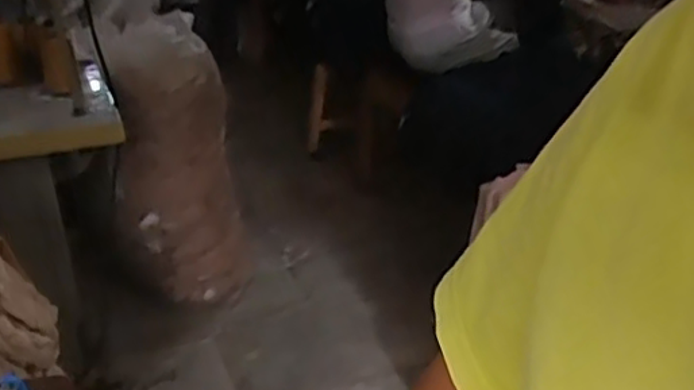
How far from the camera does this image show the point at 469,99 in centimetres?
199.2

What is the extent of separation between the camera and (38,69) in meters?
1.435

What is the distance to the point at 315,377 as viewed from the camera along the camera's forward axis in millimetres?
1799

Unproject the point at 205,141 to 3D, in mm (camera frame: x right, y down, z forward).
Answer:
(-323, -119, 1792)

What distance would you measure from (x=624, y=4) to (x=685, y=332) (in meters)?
2.051

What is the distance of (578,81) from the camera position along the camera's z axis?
2054 millimetres

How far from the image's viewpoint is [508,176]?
1701mm

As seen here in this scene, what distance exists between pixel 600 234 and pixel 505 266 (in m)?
0.073

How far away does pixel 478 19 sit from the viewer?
2.204 meters

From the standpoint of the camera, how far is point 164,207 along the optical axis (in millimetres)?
1798

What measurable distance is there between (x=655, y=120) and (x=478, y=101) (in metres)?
1.789

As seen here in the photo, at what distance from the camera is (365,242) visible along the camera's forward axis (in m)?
2.241

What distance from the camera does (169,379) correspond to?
179.7cm

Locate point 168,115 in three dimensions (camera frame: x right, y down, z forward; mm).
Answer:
(-376, -162, 1649)

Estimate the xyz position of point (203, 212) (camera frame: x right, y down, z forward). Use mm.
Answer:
(-350, 47, 1881)

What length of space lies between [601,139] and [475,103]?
5.842 feet

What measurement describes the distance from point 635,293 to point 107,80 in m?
1.401
